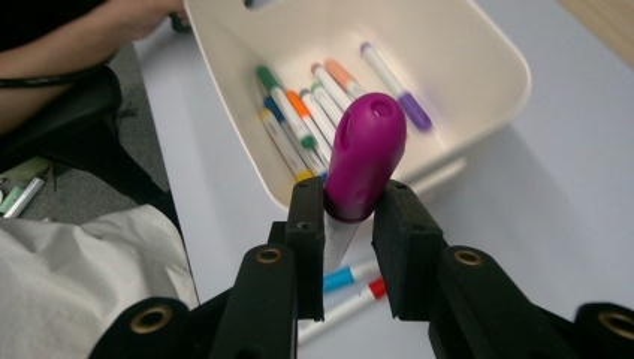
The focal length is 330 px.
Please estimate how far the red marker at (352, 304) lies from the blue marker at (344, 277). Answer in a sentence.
The Euclidean distance from the red marker at (352, 304) to the blue marker at (344, 277) measures 2.4 centimetres.

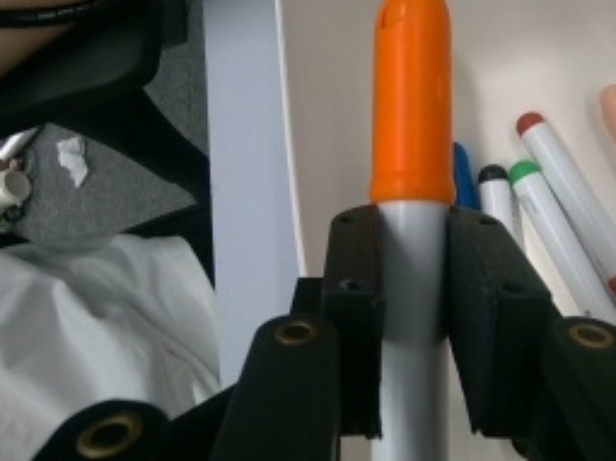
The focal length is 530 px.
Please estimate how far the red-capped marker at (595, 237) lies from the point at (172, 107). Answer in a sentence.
The Euclidean distance from the red-capped marker at (595, 237) to the point at (172, 107) measures 120.0 centimetres.

